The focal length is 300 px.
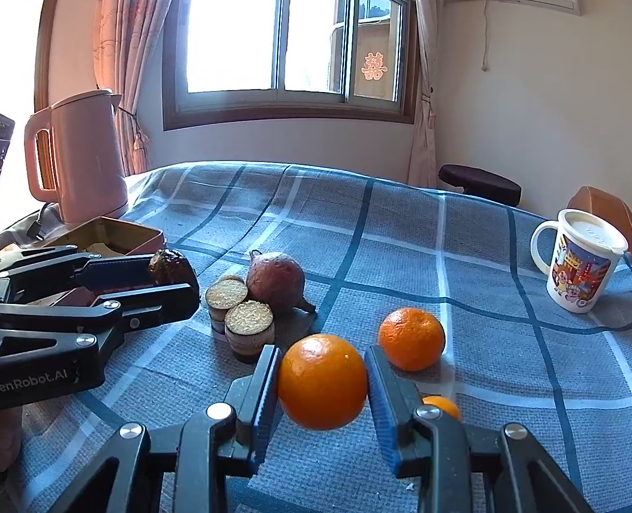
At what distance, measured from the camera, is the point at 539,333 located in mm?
224

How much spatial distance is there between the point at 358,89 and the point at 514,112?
1213 mm

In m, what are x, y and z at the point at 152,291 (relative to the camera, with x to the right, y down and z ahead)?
(-0.076, 0.015, 0.124)

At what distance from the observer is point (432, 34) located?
5.525 ft

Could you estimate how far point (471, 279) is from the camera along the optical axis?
0.30m

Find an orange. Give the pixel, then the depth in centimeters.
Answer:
(321, 382), 9.8 centimeters

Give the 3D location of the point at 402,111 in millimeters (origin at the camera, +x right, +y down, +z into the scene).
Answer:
(660, -1129, 2073)

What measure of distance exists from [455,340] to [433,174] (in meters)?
2.32

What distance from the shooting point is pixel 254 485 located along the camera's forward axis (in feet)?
0.39

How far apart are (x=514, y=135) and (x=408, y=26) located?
1155 millimetres

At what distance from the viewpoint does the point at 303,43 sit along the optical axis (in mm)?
1387

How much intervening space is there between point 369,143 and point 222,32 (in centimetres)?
119.9

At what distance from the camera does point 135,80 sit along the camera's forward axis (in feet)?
2.60

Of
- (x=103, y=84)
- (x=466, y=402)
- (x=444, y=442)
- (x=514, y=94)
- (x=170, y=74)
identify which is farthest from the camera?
(x=514, y=94)

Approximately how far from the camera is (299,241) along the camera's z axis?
35.3 cm

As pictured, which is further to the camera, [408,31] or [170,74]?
[408,31]

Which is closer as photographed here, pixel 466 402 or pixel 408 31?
pixel 466 402

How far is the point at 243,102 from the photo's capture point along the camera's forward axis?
50.78 inches
